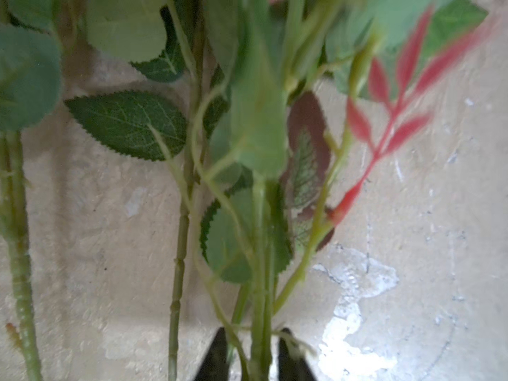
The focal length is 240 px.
Prompt: How far would the fingers have to move in a straight line to touch the stem at (199, 36)?
Response: 12.7 cm

